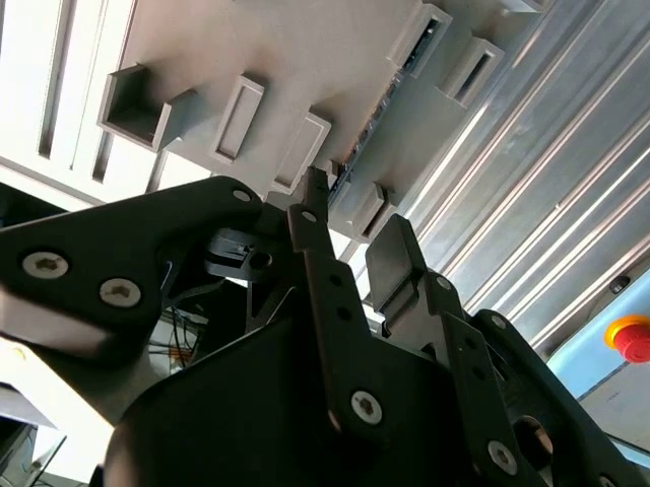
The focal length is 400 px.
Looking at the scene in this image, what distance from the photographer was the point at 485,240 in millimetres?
318

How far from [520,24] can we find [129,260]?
0.851 feet

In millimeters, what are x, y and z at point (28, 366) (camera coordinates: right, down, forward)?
(-50, 21, 67)

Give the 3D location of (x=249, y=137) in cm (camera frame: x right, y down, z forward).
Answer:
(-5.1, -7.0, 27.4)

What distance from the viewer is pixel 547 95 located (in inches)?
10.23

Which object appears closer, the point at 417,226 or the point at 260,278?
the point at 260,278

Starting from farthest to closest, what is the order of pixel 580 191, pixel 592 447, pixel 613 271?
1. pixel 613 271
2. pixel 580 191
3. pixel 592 447

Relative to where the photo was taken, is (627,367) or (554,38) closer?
(554,38)

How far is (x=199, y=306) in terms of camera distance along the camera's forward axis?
4.009 ft

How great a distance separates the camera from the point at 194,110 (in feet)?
0.877

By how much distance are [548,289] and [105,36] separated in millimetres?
382

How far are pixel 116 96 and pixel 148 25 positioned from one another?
0.163 feet

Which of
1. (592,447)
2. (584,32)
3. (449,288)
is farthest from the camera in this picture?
(584,32)

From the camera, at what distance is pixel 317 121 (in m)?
0.256

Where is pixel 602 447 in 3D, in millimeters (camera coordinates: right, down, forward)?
(64, 48, 91)

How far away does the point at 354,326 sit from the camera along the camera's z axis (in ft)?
0.274

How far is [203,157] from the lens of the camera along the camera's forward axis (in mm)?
285

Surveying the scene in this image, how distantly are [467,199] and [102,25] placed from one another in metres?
0.272

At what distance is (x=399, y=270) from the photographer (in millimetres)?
134

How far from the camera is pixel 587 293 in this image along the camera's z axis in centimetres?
34.0

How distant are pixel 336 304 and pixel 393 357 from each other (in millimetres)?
18

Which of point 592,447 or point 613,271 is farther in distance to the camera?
point 613,271

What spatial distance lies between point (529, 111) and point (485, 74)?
0.059 m
